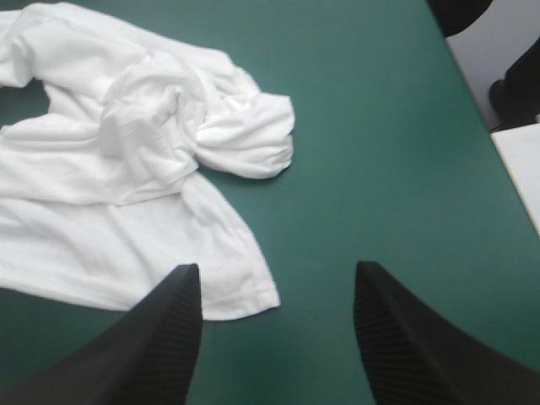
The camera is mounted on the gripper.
Operator: Figure out whether the point at (525, 144) or the point at (265, 264) is nearer the camera. Reply in plain English.
Robot: In this photo, of the point at (265, 264) and the point at (525, 144), the one closer to the camera is the point at (265, 264).
Operator: i need the depth for the point at (261, 23)
Reply in plain English.
Robot: In camera coordinates, the point at (261, 23) has a depth of 16.8in.
Operator: Estimate the camera's range to the point at (139, 271). Reply in plain English.
Robot: In camera coordinates, the point at (139, 271) has a depth of 13.1in.
Operator: Looking at this photo, what's the depth of the point at (477, 238)? Reply in plain English.
Robot: From where the picture was taken, the point at (477, 238) is about 14.3in away.
Operator: how far is the point at (32, 168) from the point at (525, 144) in real life
Reply in plain English.
Robot: Straight-line distance, the point at (525, 144) to the point at (32, 168): 17.7in.
Operator: Which one is closer up, the point at (410, 35) or the point at (32, 168)? Reply in plain English.
Robot: Of the point at (32, 168) and the point at (410, 35), the one nearer the lens is the point at (32, 168).
